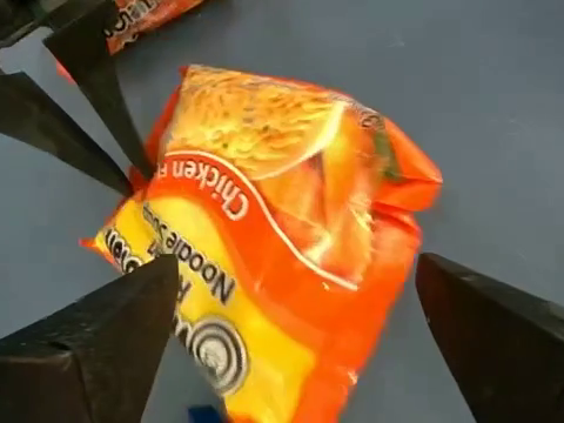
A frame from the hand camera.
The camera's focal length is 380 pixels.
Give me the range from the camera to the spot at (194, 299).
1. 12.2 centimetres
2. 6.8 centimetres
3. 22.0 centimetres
1
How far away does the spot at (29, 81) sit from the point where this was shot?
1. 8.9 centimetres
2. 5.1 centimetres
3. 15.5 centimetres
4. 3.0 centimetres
3
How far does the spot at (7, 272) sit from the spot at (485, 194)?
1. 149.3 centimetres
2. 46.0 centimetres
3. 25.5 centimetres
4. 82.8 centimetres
3
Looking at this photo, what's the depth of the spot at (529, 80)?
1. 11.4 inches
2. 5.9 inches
2
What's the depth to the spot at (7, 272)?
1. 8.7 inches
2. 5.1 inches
1
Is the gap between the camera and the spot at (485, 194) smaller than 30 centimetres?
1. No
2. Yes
2
